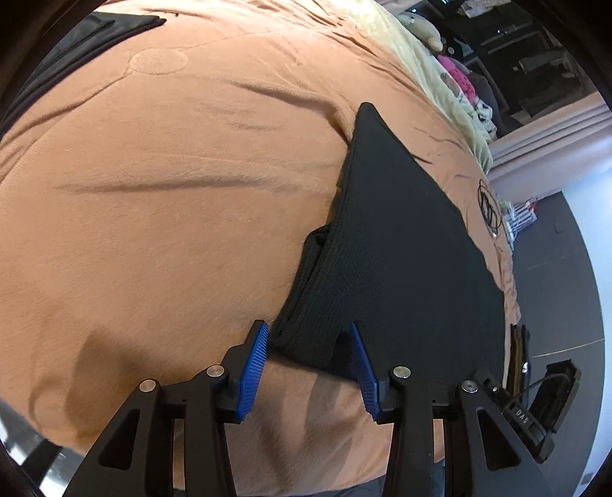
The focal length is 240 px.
Q1. What's the depth to the surface at (378, 320) (cm)?
A1. Approx. 16.1 cm

Q2. The orange-brown blanket near (172, 229) from the black knit garment near (402, 260), distance (cm)?
A2. Approx. 18.2 cm

Q3. Estimate the distance between the camera and the surface at (219, 239). Measure in cm.
A3. Approx. 11.7 cm

